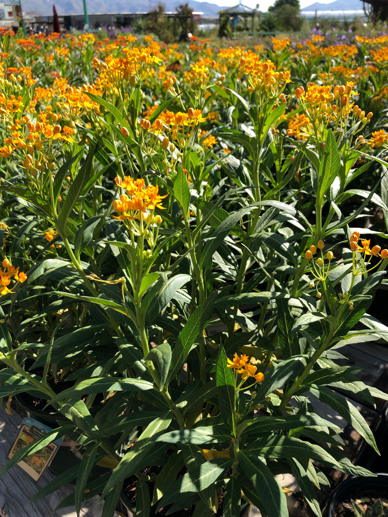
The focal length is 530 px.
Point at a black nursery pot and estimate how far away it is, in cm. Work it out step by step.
Position in the image: (39, 413)
Opposite edges: (13, 397), (64, 419)
Span in the image = sqrt((64 - 13)^2 + (419 - 397)^2) = 56 px
Actual span ≈ 8.9 cm
Distance from the camera = focal length * actual span / span in the image = 530 * 8.9 / 56 = 84.2 cm
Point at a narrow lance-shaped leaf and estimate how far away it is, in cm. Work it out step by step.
Position in the image: (191, 332)
Opposite edges: (168, 378), (215, 291)
Span in the image = sqrt((215 - 168)^2 + (378 - 291)^2) = 99 px
Actual span ≈ 11.4 cm
Distance from the camera = focal length * actual span / span in the image = 530 * 11.4 / 99 = 61.0 cm
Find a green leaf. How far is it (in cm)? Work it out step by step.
Position in the image: (102, 387)
Opposite edges: (49, 400), (152, 384)
Span in the image = sqrt((152 - 49)^2 + (400 - 384)^2) = 104 px
Actual span ≈ 11.6 cm
Distance from the camera = focal length * actual span / span in the image = 530 * 11.6 / 104 = 59.1 cm
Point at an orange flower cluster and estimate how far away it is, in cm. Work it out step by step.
Position in the image: (136, 198)
Opposite edges: (113, 204), (167, 194)
Span in the image = sqrt((167 - 113)^2 + (204 - 194)^2) = 55 px
Actual span ≈ 5.5 cm
Distance from the camera = focal length * actual span / span in the image = 530 * 5.5 / 55 = 53.0 cm
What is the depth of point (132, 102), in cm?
77.1
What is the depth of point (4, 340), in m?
0.684
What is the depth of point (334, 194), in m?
0.740
